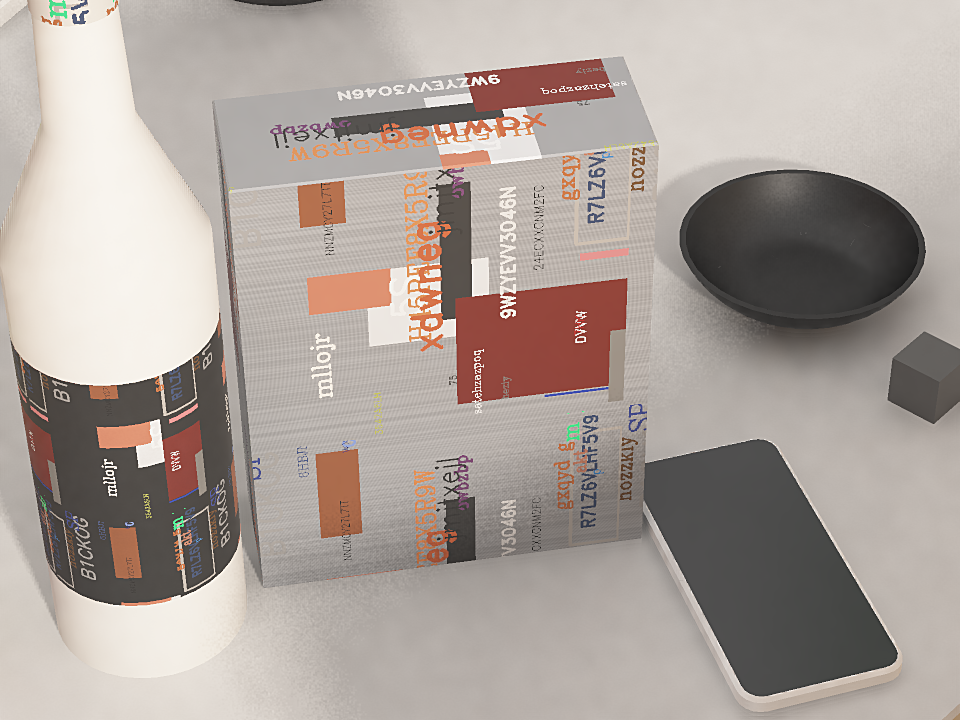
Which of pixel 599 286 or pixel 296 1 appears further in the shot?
pixel 296 1

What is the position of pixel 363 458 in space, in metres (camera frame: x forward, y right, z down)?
(1.001, -0.045, 0.038)

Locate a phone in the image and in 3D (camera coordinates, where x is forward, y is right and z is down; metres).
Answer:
(764,577), at (1.028, 0.114, 0.087)

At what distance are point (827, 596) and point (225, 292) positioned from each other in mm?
328

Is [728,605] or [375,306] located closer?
[375,306]

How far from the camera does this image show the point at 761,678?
3.236 feet

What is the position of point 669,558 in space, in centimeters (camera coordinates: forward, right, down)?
(103.8, 7.6, 8.0)

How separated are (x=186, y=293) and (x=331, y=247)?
63 millimetres

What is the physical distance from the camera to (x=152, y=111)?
4.253 ft

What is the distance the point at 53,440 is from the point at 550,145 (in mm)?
209

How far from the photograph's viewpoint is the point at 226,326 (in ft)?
3.823

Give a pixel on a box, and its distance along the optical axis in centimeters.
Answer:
(440, 315), 96.2 centimeters

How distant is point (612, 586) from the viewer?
1036 mm

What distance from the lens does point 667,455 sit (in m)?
1.096

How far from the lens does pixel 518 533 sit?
1.042 meters

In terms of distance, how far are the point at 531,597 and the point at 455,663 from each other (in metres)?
0.047

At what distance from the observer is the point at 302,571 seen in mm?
1034

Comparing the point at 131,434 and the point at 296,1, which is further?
the point at 296,1

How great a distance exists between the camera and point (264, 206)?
916 millimetres
